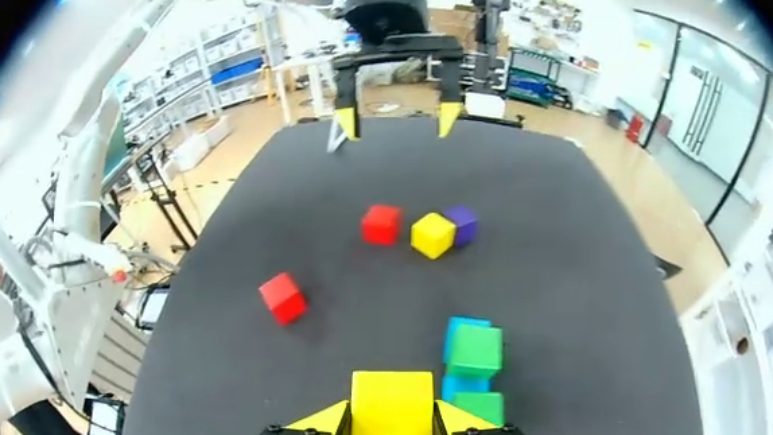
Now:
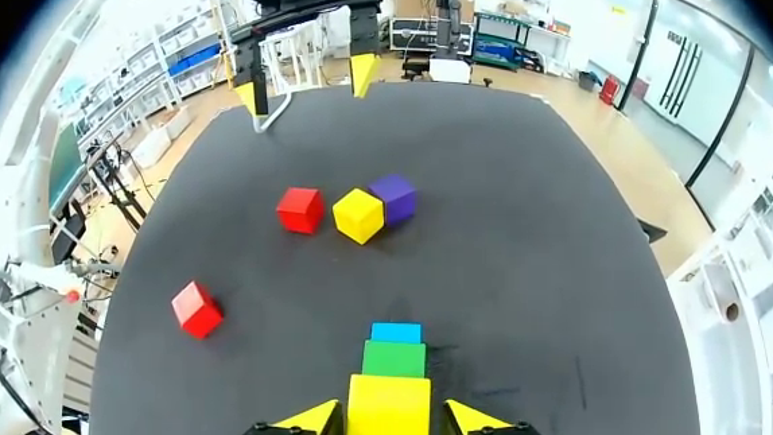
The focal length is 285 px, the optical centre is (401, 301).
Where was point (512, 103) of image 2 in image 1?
[551, 145]
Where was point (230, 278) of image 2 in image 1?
[314, 275]
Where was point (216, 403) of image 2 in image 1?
[295, 382]
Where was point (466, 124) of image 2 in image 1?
[513, 164]
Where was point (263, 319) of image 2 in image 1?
[347, 312]
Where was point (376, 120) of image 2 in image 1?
[436, 154]
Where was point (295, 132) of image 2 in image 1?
[364, 156]
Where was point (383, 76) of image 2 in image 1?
[420, 105]
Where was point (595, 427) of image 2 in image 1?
[618, 418]
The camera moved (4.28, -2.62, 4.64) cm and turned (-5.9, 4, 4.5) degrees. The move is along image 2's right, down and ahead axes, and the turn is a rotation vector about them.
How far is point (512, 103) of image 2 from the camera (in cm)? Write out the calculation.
In image 1: (551, 145)
Lens distortion: too large to triangulate
Depth ≈ 39.6 cm
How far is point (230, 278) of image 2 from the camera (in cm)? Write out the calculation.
In image 1: (314, 275)
Lens distortion: too large to triangulate
Depth ≈ 22.5 cm
